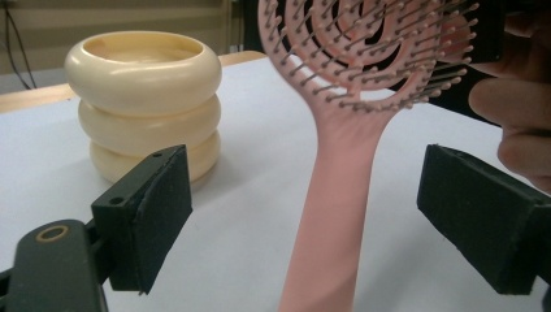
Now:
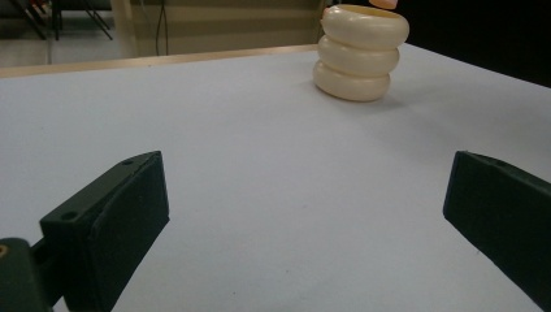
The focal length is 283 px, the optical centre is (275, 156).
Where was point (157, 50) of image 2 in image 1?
[14, 66]
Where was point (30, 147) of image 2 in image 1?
out of view
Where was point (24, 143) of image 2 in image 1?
out of view
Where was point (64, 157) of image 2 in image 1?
out of view
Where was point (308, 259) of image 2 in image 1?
out of view
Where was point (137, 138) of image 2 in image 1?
out of view
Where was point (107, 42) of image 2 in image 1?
out of view
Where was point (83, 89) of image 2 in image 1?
out of view
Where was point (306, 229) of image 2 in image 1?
out of view
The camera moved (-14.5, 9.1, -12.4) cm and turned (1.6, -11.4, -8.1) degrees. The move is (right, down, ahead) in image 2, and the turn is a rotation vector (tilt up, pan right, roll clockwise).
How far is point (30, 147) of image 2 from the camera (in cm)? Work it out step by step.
In image 1: out of view, so can't triangulate
Estimated depth ~ 22.0 cm
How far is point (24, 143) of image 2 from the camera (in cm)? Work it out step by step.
In image 1: out of view, so can't triangulate
Estimated depth ~ 22.3 cm
